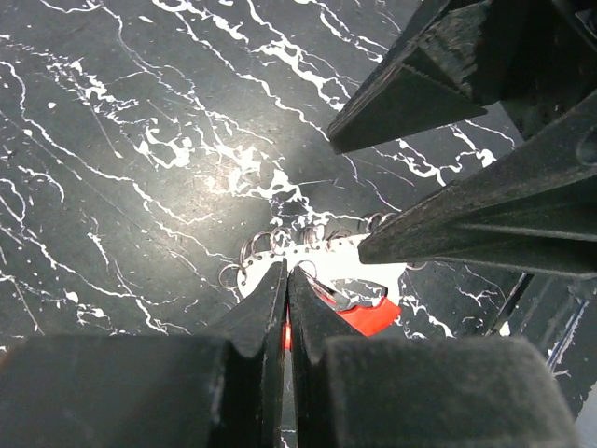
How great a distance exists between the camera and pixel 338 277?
31.3 centimetres

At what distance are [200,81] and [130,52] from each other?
59 millimetres

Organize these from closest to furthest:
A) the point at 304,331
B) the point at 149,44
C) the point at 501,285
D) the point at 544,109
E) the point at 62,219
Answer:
the point at 304,331 < the point at 544,109 < the point at 62,219 < the point at 149,44 < the point at 501,285

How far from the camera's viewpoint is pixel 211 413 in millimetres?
33

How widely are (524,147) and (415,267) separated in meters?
0.250

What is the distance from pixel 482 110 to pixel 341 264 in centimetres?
18.1

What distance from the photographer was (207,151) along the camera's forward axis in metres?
0.299

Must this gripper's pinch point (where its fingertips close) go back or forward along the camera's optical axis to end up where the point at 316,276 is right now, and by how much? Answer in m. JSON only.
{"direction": "forward", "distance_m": 0.160}

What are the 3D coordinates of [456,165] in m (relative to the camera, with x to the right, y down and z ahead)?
(0.158, -0.058, 0.349)

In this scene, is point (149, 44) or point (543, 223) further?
point (149, 44)

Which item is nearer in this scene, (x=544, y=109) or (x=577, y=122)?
(x=577, y=122)

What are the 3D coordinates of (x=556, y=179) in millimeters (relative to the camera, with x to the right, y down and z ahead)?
(65, -11, 88)

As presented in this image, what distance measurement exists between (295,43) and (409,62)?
8.60 inches

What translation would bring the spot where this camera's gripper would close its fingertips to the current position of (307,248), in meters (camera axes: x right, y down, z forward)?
(0.015, 0.000, 0.159)

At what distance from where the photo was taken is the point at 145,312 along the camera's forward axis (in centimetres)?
27.9

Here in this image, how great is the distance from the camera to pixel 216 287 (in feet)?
0.959

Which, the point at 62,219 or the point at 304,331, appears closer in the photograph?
the point at 304,331

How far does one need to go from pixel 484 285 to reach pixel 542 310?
72 millimetres

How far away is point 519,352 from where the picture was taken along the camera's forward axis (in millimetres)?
33

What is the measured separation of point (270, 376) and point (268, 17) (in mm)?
334

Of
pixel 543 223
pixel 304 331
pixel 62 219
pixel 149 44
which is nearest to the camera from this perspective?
pixel 304 331

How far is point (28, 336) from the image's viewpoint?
261 millimetres

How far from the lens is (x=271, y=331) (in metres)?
0.079

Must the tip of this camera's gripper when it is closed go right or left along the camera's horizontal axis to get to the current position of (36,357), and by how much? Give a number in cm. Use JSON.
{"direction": "left", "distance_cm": 2.1}

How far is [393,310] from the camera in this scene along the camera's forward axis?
0.319 meters

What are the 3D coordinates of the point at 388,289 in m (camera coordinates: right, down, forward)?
(0.085, 0.056, 0.321)

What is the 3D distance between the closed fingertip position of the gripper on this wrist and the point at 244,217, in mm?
159
